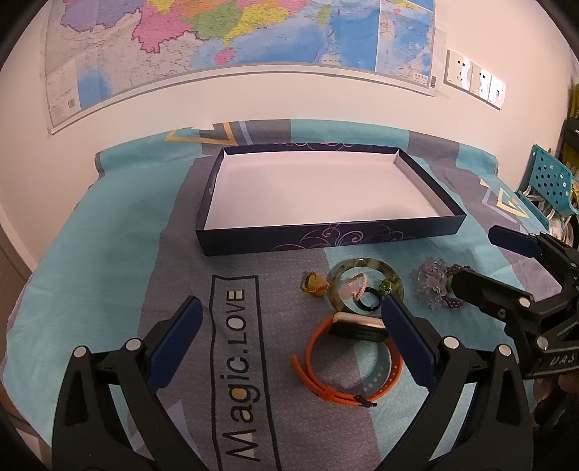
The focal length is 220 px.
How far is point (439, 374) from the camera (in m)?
0.05
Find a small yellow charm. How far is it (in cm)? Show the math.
Location: (314, 284)
Edges: (304, 278), (325, 292)
Apparent size = sqrt((325 - 304)**2 + (292 - 278)**2) = 25 px
Real size ~ 2.0 cm
Distance from the camera = focal length * real size / apparent size = 220 * 2.0 / 25 = 17.6 cm
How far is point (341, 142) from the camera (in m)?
0.39
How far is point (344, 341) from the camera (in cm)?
14.4
